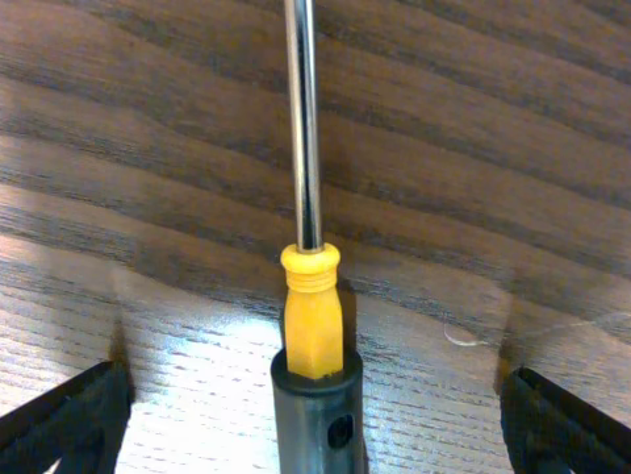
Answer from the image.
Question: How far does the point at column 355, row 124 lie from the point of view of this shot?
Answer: About 0.078 m

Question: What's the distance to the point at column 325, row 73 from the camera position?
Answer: About 0.075 m

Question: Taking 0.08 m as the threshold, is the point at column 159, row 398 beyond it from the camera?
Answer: Yes

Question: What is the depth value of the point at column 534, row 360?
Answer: About 0.097 m

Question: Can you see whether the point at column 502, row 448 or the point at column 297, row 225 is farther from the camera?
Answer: The point at column 502, row 448

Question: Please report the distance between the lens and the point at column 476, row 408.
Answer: About 0.102 m

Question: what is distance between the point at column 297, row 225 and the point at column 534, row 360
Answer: About 0.064 m

